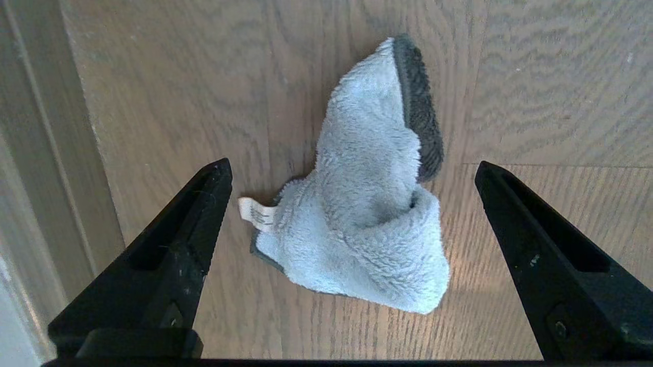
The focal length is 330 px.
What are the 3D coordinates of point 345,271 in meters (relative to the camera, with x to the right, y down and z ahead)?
(0.012, 0.046, 0.190)

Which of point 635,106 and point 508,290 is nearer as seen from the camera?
point 635,106

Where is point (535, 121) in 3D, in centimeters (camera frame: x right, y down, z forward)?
(13.1, -4.3, 20.6)

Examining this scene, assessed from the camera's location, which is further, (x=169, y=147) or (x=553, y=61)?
(x=169, y=147)

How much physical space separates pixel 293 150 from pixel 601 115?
19.5 cm

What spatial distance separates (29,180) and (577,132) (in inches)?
12.46

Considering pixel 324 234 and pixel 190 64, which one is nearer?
pixel 324 234

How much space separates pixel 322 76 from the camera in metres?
0.207

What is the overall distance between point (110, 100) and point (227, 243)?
0.404ft

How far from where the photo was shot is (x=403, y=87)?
6.92 inches

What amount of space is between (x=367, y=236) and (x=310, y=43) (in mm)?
128

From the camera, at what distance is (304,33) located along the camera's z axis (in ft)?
0.647

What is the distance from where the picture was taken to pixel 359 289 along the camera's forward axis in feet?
0.636

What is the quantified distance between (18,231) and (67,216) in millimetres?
29

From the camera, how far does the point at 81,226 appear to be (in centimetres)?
21.1

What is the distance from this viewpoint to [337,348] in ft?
0.905

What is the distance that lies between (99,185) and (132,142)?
0.039m

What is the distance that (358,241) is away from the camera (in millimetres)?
137

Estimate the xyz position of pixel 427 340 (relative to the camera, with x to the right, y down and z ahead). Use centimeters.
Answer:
(8.3, 12.2, 27.1)

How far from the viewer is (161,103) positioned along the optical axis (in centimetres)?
21.9

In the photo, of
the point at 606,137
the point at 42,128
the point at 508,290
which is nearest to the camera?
the point at 42,128

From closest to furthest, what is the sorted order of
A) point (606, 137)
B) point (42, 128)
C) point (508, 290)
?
point (42, 128) → point (606, 137) → point (508, 290)

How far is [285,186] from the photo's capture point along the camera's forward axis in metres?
0.231
